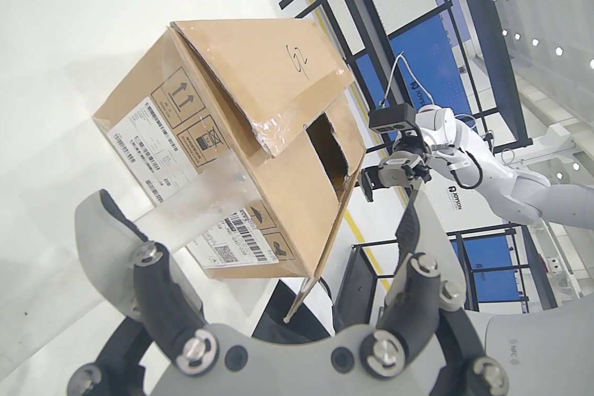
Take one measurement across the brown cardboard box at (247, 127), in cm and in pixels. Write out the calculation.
Real size ≈ 23.8 cm
Endpoints: (171, 24), (331, 242)
Size in the image = √((331 − 171)² + (242 − 24)²) = 270 px
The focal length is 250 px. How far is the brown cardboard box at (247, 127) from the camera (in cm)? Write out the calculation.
Distance = focal length × real size ÷ size in the image = 250 × 23.8 ÷ 270 = 22.0 cm
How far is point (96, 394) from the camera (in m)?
0.059
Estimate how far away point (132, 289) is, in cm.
8.2
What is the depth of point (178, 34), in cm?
17.1
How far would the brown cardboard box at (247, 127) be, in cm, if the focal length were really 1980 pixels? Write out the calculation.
Distance = focal length × real size ÷ size in the image = 1980 × 23.8 ÷ 270 = 174.5 cm
